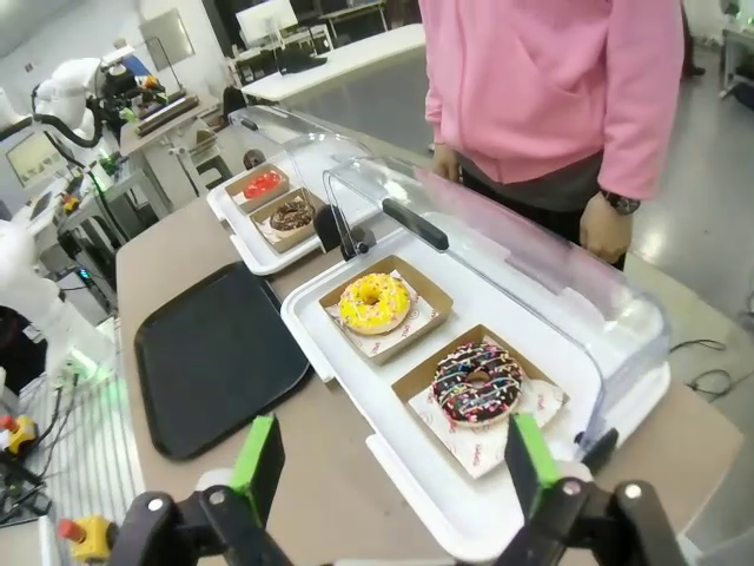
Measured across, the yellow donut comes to 4 inches.
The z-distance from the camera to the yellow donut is 22 inches.
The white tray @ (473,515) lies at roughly 14 inches from the camera.
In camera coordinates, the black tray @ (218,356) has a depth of 24 inches.
